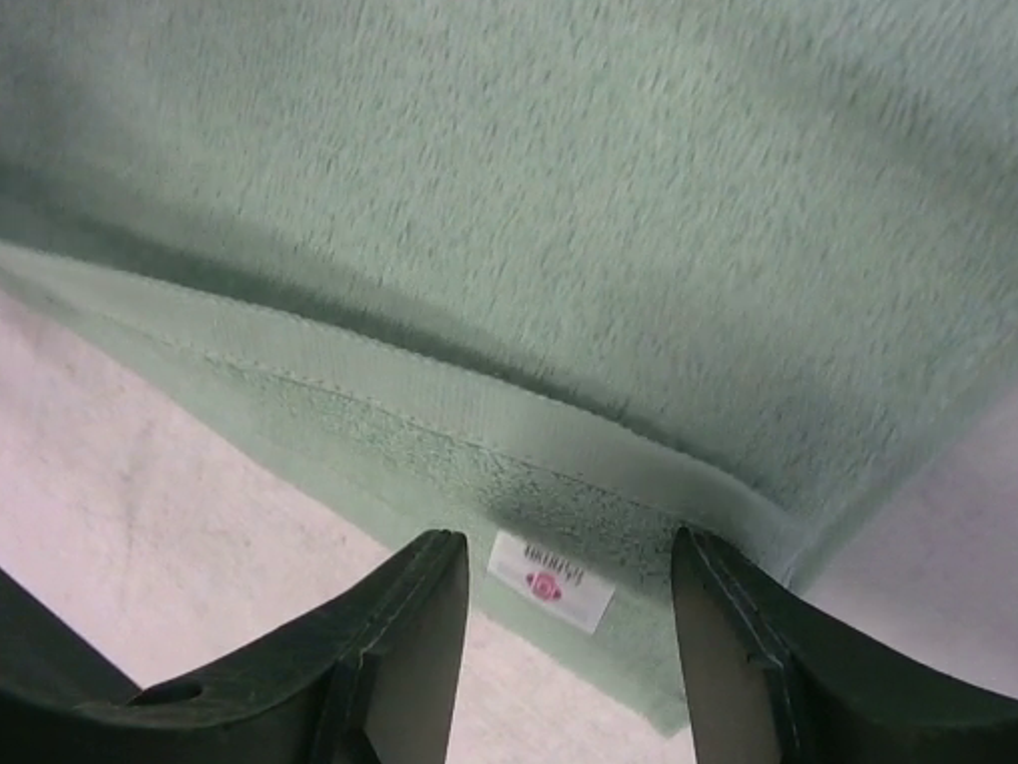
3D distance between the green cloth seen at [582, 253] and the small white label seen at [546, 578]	7.6 centimetres
